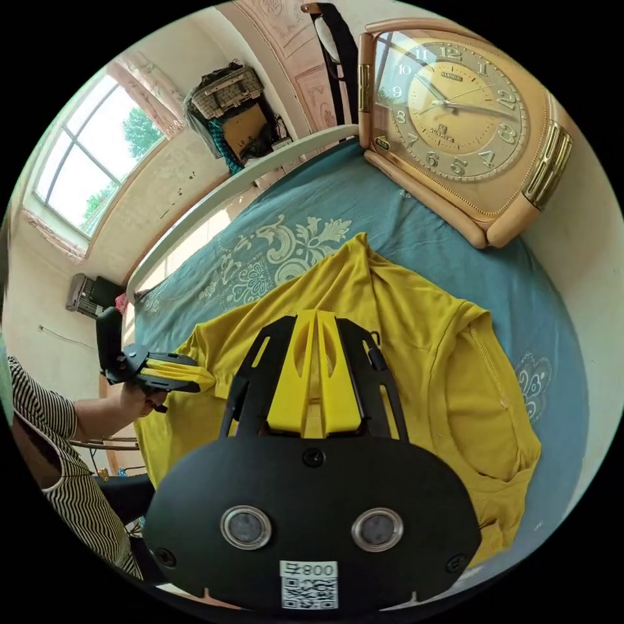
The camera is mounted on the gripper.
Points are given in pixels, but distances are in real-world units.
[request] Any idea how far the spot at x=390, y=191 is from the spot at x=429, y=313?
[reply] 27.1 cm
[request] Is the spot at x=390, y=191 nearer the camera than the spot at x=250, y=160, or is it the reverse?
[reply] the spot at x=390, y=191
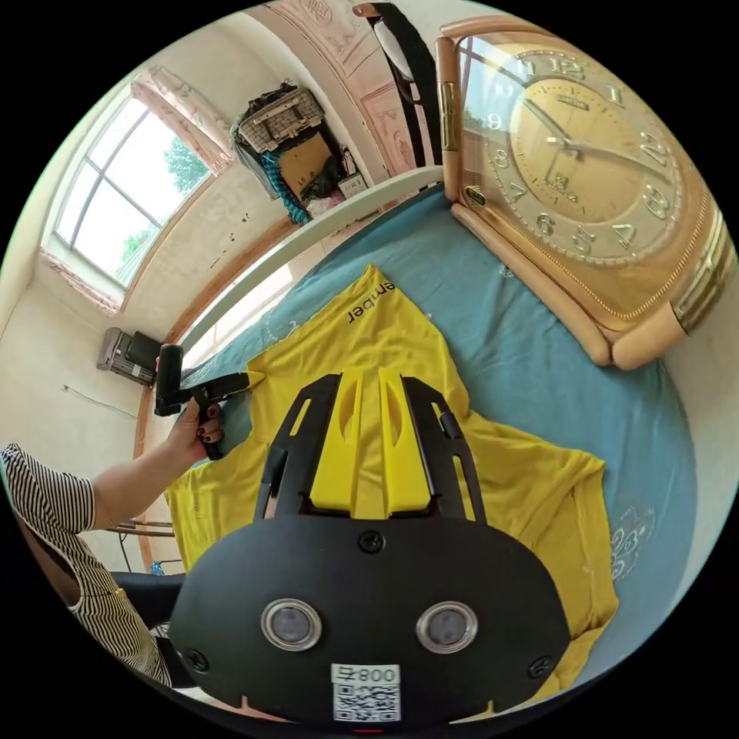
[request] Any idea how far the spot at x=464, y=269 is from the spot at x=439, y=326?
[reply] 10.9 cm
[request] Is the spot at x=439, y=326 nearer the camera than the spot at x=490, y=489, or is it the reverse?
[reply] the spot at x=490, y=489
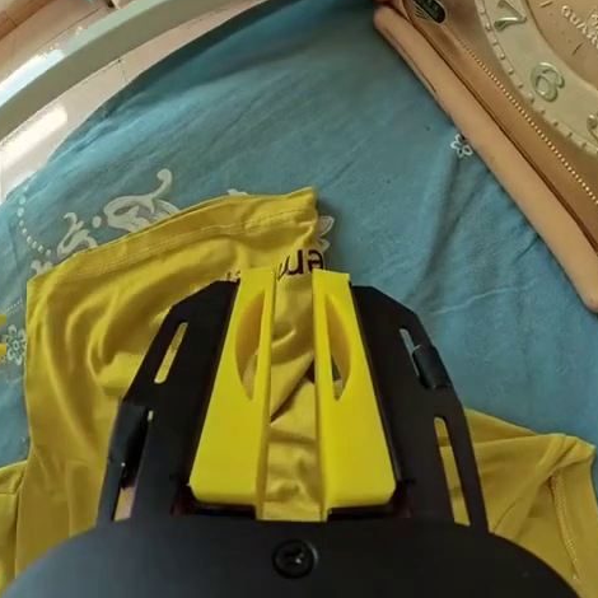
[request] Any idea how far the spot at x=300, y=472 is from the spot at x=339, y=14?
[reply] 42.9 cm
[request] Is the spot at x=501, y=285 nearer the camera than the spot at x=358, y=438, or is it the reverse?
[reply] the spot at x=358, y=438
